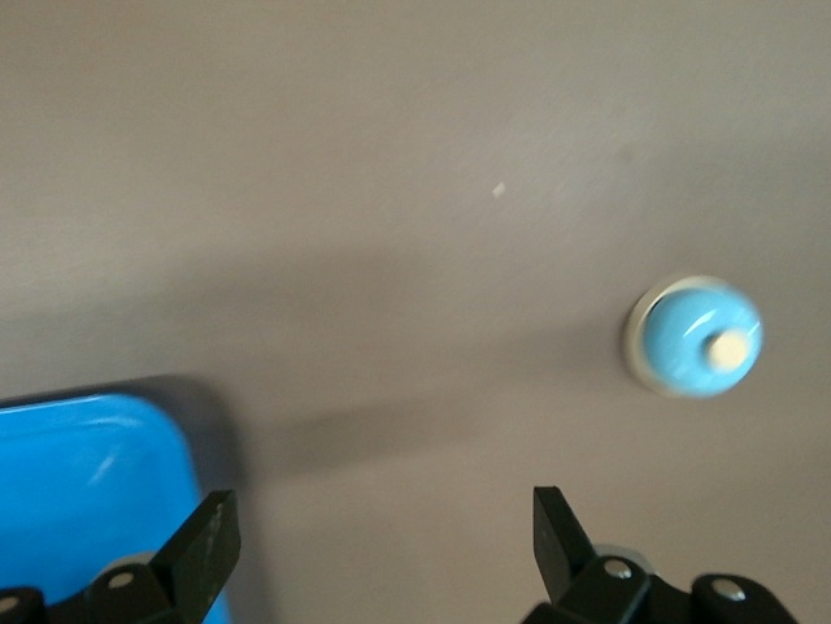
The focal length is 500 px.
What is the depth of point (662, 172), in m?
0.271
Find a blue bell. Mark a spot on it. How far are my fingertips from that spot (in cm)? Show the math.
Where the fingertips would meet: at (385, 497), depth ≈ 16.4 cm
Blue bell: at (694, 337), depth ≈ 24.8 cm
Ahead = object depth − fingertip depth = 24.8 − 16.4 = 8.4 cm
Right of the fingertips ≈ 14.8 cm
Down from the fingertips ≈ -4.8 cm
Straight-line distance = √(ahead² + right² + down²) = √(8.4² + 14.8² + (-4.8)²) = 17.7 cm
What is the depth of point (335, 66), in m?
0.256
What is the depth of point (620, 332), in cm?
28.5
